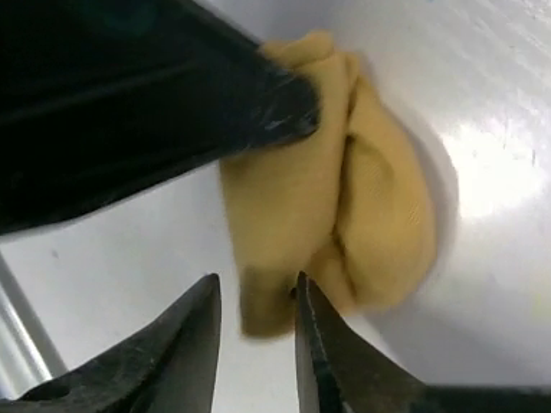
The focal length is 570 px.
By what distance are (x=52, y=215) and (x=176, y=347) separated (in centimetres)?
4.1

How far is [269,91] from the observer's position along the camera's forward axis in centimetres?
13.6

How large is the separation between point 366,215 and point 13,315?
0.238 meters

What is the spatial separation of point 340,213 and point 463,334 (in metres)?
0.046

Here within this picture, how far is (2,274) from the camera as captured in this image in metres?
0.313

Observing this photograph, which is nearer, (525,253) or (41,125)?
(41,125)

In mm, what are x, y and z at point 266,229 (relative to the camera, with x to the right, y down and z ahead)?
(-2, 6, 153)

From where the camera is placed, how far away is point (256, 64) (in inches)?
5.17

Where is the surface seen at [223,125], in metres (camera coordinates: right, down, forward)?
(-0.012, -0.019, 0.134)

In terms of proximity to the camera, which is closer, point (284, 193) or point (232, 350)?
point (284, 193)

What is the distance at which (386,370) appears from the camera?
8.7 centimetres

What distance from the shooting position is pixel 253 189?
0.155 meters

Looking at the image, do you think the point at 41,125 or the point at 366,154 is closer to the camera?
the point at 41,125

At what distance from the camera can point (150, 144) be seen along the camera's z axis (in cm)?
12.7

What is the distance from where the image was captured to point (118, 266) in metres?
0.244

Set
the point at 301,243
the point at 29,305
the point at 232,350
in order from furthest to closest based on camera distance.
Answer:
the point at 29,305
the point at 232,350
the point at 301,243

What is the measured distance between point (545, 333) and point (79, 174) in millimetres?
115

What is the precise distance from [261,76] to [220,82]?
0.010 m

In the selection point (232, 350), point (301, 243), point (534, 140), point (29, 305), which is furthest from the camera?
point (29, 305)

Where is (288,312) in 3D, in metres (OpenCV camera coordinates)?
(0.004, 0.030, 0.160)

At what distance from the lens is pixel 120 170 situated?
0.124 metres

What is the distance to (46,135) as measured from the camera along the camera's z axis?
11.2cm
